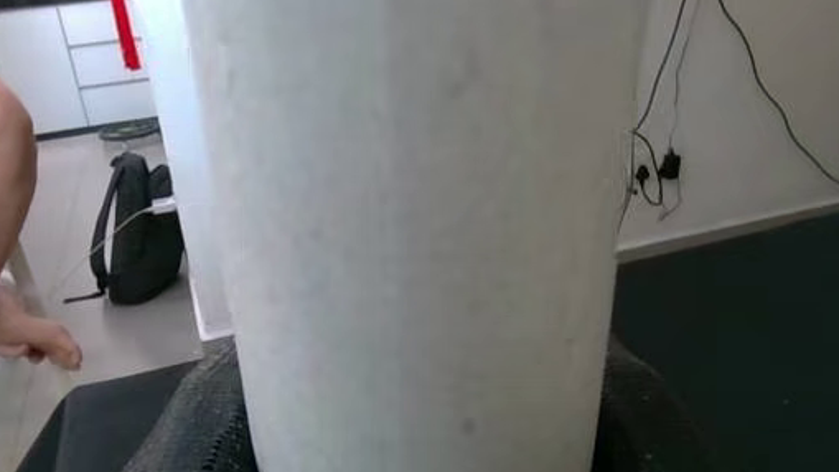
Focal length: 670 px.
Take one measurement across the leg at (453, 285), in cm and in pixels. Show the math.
True size ≈ 3.4 cm
Edge pixels: (224, 285), (612, 285)
Size in the image = 612 - 224 = 388 px
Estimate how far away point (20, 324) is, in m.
1.131
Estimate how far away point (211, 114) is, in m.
0.057
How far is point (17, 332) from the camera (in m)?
1.127
